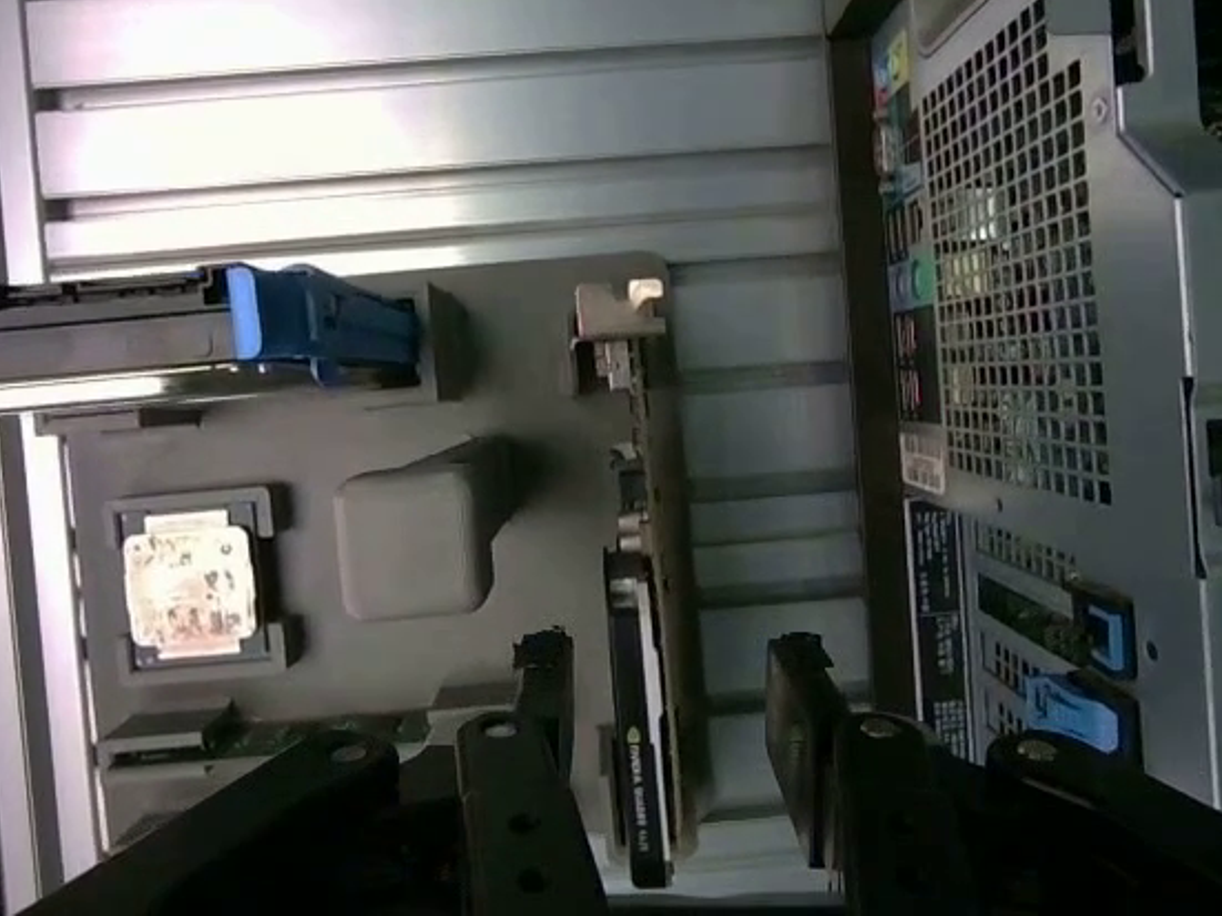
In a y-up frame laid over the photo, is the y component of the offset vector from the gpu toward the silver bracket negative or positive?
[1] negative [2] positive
[2]
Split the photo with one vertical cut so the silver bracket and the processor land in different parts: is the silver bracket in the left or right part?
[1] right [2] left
[1]
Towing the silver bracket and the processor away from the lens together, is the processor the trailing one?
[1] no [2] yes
[1]
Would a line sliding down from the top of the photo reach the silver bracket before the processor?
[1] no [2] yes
[2]
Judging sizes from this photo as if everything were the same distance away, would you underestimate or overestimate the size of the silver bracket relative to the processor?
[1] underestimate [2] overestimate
[2]
